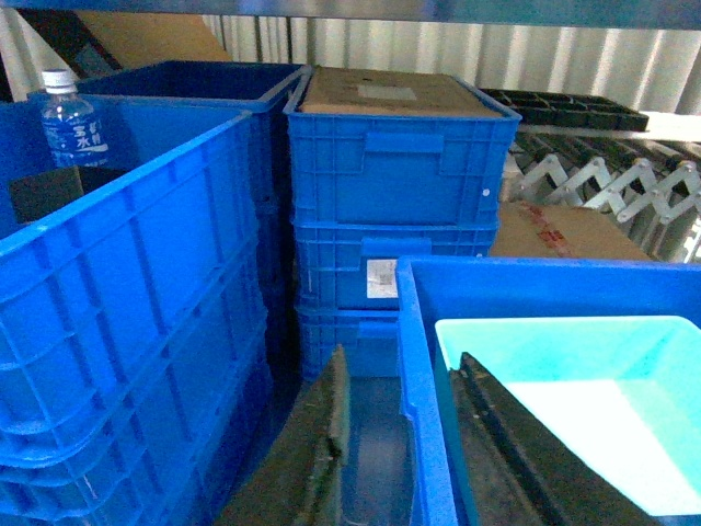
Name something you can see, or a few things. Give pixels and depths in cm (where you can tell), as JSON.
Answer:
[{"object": "turquoise box", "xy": [592, 393], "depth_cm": 57.0}, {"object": "water bottle", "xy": [71, 121]}]

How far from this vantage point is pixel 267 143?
65.6cm

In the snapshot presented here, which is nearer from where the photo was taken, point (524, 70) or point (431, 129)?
point (431, 129)

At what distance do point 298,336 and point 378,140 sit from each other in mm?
419

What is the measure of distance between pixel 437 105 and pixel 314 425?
0.680 m

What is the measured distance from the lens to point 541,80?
5.045ft

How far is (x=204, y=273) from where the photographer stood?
0.496m

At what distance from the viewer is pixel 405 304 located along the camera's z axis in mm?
457

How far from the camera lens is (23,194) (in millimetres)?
440

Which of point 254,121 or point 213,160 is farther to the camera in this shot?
point 254,121

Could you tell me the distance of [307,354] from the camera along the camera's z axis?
77.8 centimetres

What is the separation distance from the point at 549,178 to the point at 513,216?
0.579 feet

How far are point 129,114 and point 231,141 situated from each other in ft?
0.633

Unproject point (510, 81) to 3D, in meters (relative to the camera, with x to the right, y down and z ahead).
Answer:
(0.521, -0.664, 1.532)

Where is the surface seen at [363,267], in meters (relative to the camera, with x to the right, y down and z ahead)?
(0.005, -0.009, 0.688)

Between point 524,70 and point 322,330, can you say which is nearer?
point 322,330

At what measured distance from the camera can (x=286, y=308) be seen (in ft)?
2.629

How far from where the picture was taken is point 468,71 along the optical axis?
61.06 inches
